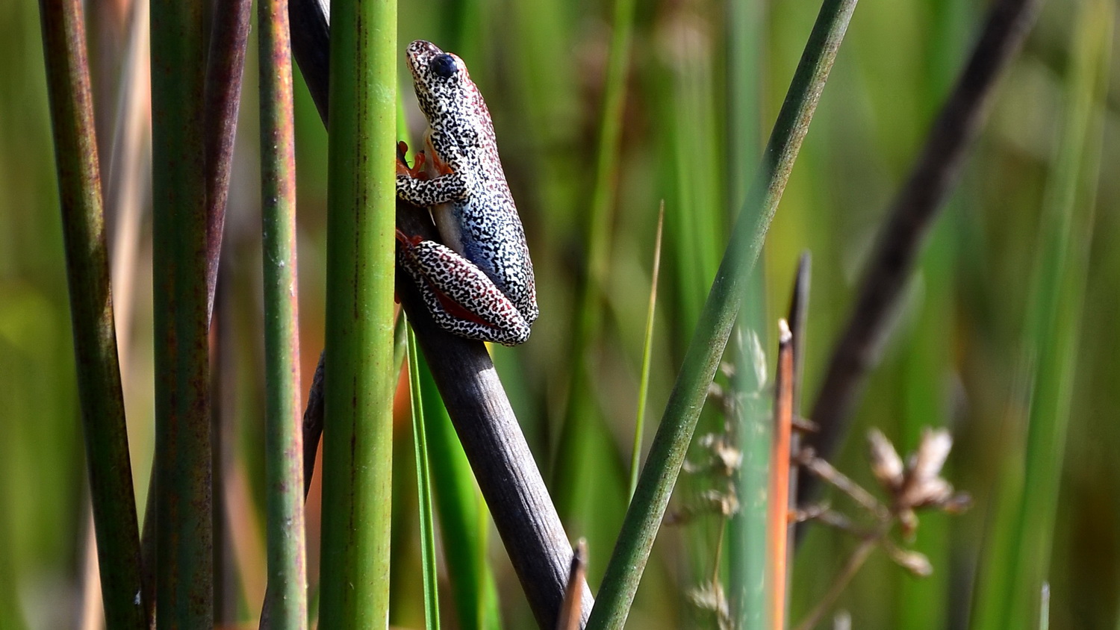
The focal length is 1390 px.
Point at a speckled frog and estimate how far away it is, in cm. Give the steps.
Position in the image: (464, 210)
Edges: (430, 42), (490, 340)
Span in pixels = √((490 - 430)² + (340 - 42)²) = 304 px
Real span ≈ 2.8 cm
Depth = focal length · real span / span in pixels = 1390 · 2.8 / 304 = 12.8 cm
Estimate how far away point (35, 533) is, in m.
0.165
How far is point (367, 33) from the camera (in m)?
0.079
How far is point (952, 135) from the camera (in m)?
0.145
